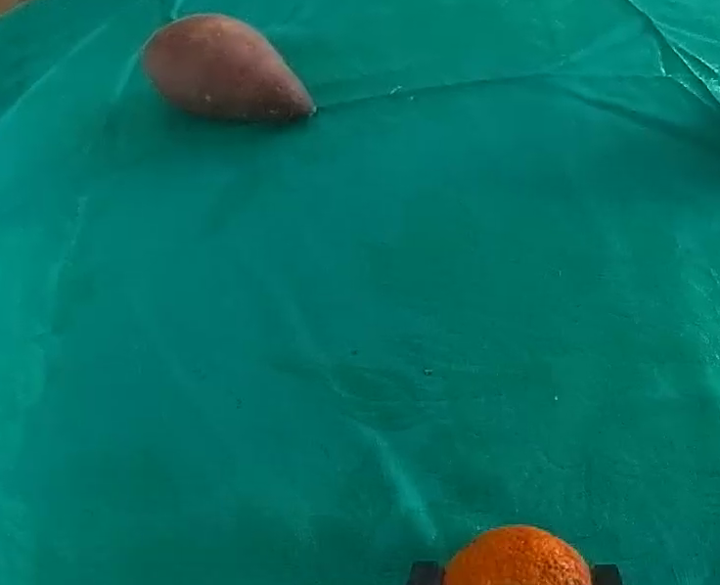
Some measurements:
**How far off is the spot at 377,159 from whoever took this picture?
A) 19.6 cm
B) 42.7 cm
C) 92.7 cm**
A

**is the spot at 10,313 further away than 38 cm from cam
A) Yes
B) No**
B

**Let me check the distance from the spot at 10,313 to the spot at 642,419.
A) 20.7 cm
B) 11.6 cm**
A

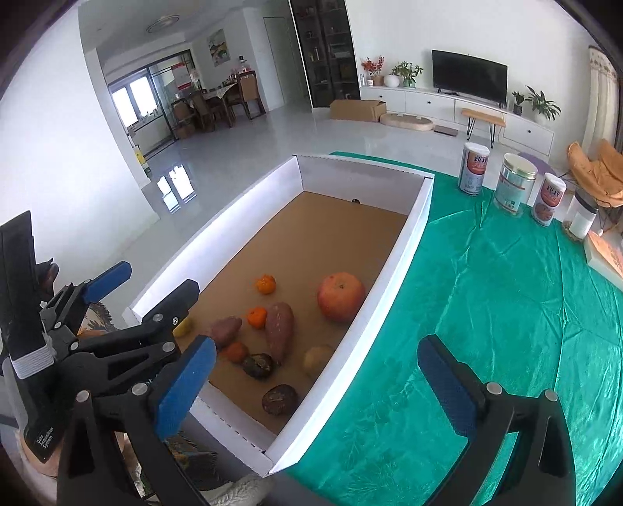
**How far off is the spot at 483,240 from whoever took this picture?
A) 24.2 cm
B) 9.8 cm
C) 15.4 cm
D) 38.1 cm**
D

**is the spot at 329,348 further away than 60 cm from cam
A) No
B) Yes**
A

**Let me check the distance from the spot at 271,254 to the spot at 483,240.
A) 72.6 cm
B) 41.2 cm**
B

